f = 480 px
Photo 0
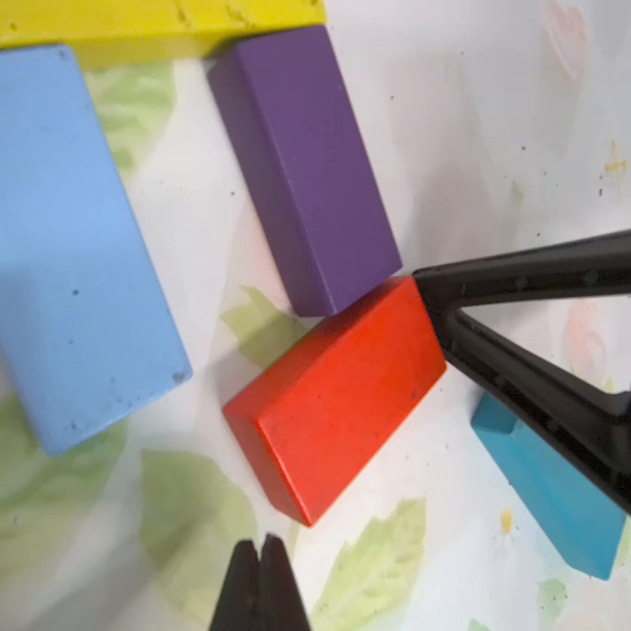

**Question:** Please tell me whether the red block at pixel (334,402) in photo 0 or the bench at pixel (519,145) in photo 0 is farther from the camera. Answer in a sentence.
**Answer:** Depth comparison of the red block at pixel (334,402) in photo 0 and the bench at pixel (519,145) in photo 0: the farther is the bench.

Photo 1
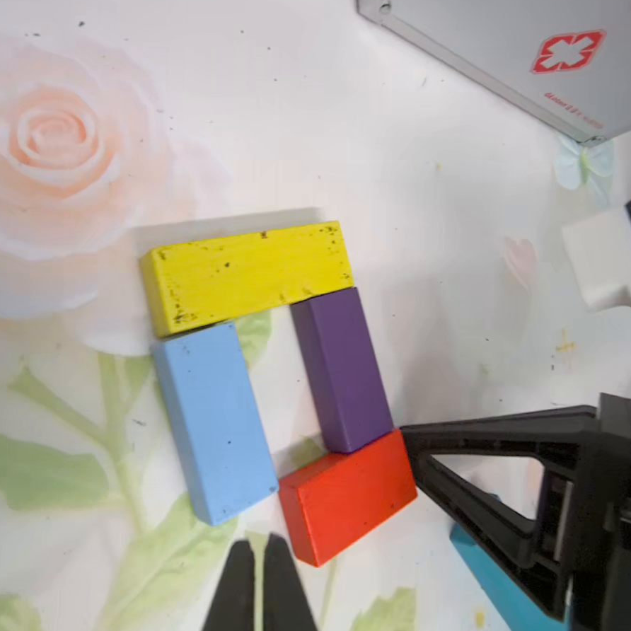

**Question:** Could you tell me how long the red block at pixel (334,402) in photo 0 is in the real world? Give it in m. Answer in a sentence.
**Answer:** The longest side of the red block at pixel (334,402) in photo 0 is approximately 0.061 meters.

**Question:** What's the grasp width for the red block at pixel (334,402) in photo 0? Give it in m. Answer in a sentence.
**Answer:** The estimated width of the red block at pixel (334,402) in photo 0 is 0.032 meters.

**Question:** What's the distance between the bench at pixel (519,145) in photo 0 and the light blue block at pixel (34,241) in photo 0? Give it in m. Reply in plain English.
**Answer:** Straight-line distance, the bench at pixel (519,145) in photo 0 to the light blue block at pixel (34,241) in photo 0: 0.184 meters.

